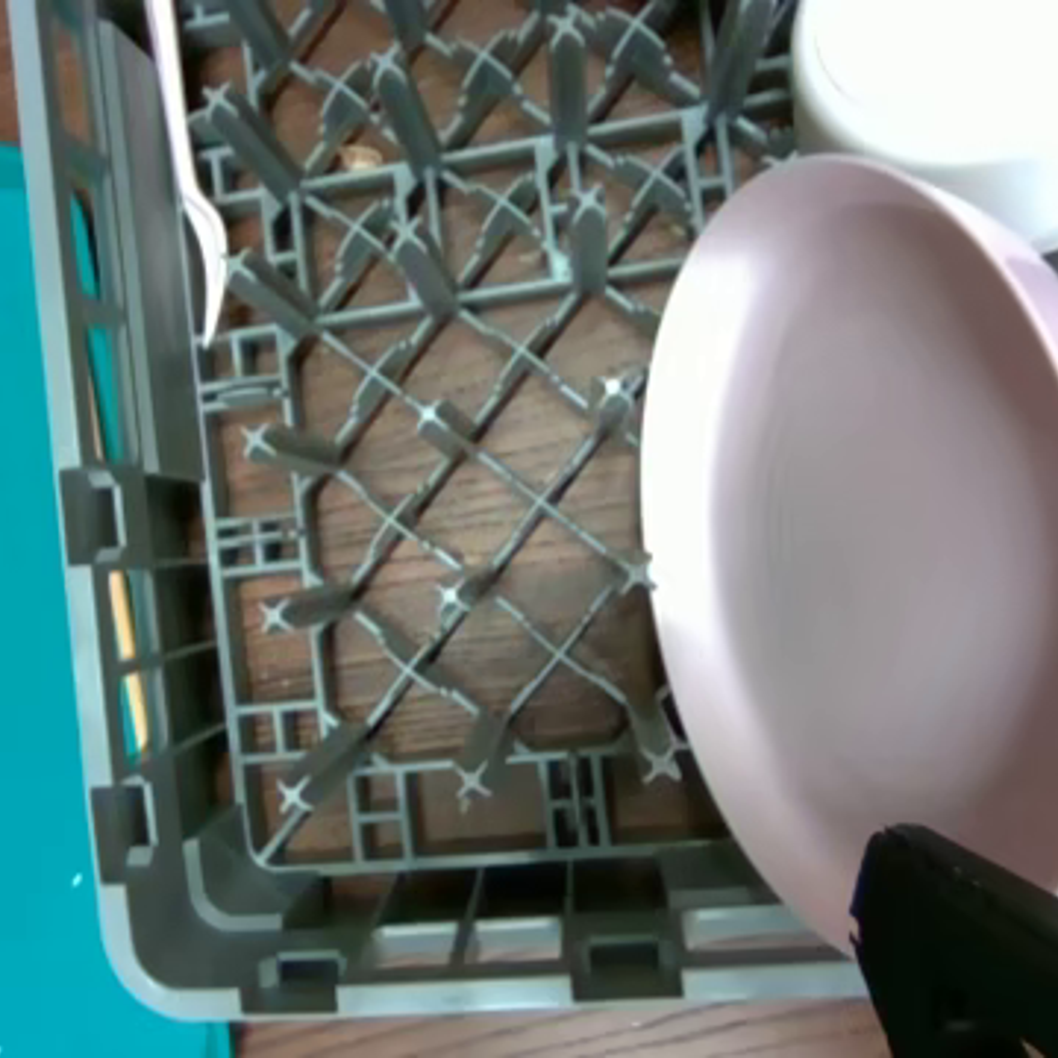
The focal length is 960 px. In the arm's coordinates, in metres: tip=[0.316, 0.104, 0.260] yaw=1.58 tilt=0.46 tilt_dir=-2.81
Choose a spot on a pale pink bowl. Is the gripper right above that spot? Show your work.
Pale pink bowl: pixel (903, 515)
Spot straight below the gripper: (522, 627)
Gap right in the image ≈ 0.094 m
Gap up in the image ≈ 0.039 m
Image right, in the arm's axes = (cos(yaw), sin(yaw)) = (cos(1.58), sin(1.58)) = (-0.009, 1.000)
Image up, in the arm's axes = (-sin(yaw), cos(yaw)) = (-1.000, -0.009)
Move = gap right × image right + gap up × image up = 0.094 × (-0.009, 1.000) + 0.039 × (-1.000, -0.009) = (-0.040, 0.094) m
New position = tip + move = (0.316, 0.104) + (-0.040, 0.094) = (0.276, 0.198) m
Length of the move = √((-0.040)² + 0.094²) = 0.102 m
Lined up (within 0.02 m)? 0.102 ≥ 0.02, so no
